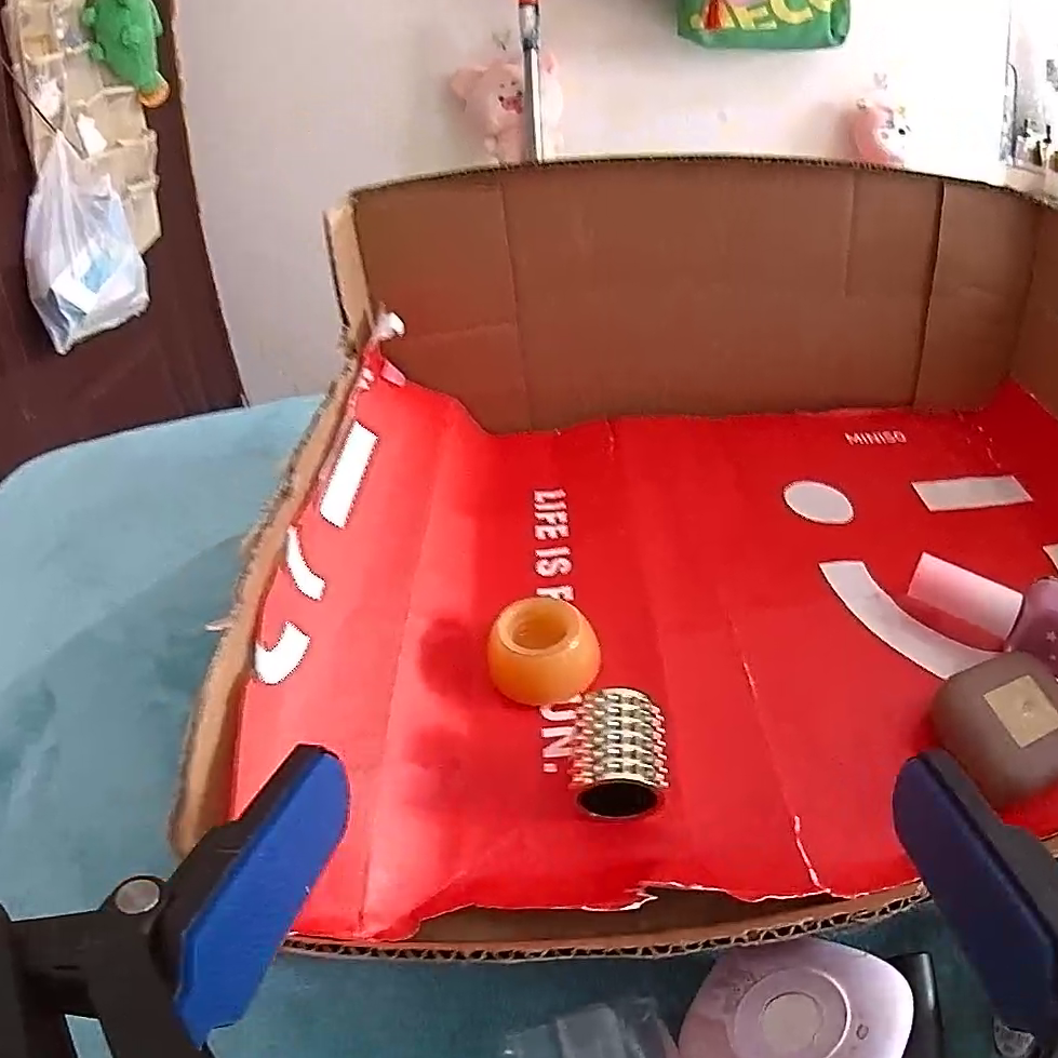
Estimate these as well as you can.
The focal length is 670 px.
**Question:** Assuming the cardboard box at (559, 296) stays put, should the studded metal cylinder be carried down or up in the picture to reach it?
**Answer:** up

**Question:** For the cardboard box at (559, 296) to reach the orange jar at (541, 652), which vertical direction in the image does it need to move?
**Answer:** down

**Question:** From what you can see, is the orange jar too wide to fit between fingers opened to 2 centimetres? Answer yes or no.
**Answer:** yes

